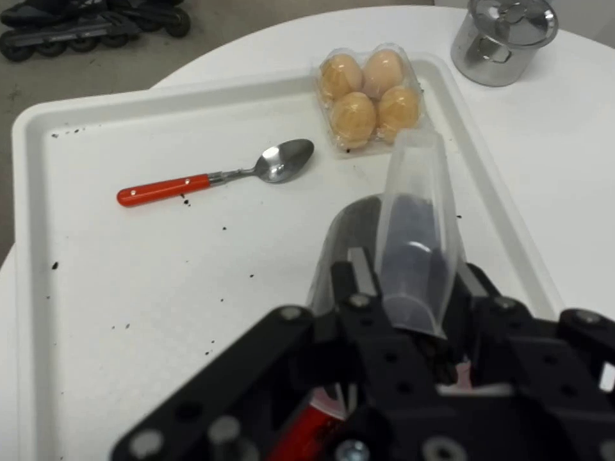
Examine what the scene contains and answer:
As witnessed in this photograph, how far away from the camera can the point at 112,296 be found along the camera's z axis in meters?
0.414

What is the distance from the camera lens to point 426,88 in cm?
53.6

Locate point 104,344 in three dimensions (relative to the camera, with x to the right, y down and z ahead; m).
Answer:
(-0.170, 0.096, 0.397)

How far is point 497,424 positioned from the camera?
0.088m

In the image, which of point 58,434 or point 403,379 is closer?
point 403,379

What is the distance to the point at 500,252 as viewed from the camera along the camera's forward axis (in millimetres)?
446

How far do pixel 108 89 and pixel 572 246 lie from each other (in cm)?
144.2

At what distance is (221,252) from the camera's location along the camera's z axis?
434 millimetres

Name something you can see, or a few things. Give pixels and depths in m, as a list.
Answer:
- spoon (173, 188): 0.446 m

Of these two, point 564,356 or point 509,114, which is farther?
point 509,114

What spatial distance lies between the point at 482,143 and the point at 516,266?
5.30 inches

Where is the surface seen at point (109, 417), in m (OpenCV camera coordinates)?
(-0.157, 0.148, 0.376)

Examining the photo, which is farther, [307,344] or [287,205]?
[287,205]

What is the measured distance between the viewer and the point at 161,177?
0.464 metres

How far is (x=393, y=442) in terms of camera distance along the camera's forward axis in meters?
0.078

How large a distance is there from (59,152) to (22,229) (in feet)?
0.309

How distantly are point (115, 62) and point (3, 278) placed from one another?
1.322 meters

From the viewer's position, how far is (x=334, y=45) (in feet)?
1.832
